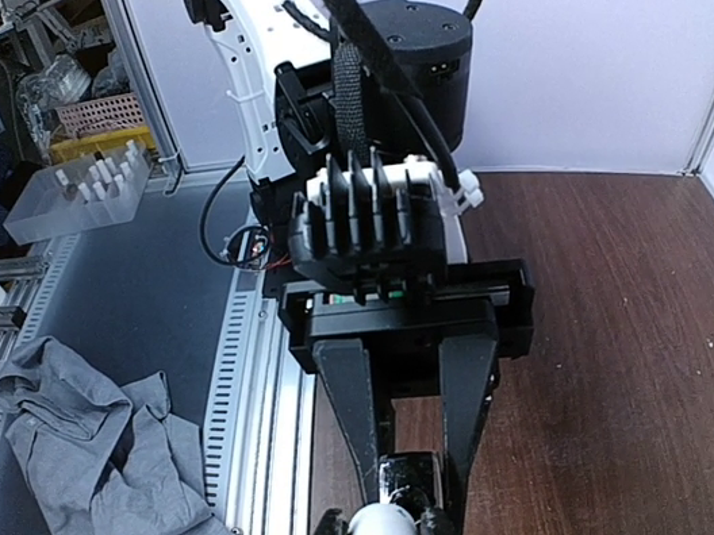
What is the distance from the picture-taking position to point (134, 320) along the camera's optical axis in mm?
593

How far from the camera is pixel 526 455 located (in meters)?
0.433

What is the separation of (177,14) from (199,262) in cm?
38.3

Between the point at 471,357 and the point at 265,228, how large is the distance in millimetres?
562

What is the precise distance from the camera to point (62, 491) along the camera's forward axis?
0.378 meters

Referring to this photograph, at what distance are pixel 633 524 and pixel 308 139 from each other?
0.473m

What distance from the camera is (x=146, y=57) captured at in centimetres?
63.5

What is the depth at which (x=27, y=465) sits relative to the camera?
408mm

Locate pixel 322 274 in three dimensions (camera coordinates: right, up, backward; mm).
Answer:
(-9, -2, -114)

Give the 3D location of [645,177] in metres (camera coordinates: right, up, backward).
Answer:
(0.517, 0.168, -0.703)

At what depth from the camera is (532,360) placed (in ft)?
1.660

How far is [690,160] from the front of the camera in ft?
2.418

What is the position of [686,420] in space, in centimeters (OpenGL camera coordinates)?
(38.9, -17.9, -42.4)

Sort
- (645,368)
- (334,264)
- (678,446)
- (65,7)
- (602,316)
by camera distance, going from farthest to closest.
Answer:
(65,7) → (602,316) → (645,368) → (678,446) → (334,264)

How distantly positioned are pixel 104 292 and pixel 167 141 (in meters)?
0.290

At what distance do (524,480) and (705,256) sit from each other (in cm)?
47.4

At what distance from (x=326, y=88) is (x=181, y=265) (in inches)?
18.44

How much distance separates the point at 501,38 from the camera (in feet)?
1.985

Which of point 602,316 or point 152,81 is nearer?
point 602,316

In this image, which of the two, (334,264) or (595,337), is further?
(595,337)

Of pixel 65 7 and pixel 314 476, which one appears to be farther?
pixel 65 7

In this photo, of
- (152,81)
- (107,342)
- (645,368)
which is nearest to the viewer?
(645,368)

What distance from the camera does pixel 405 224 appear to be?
93mm
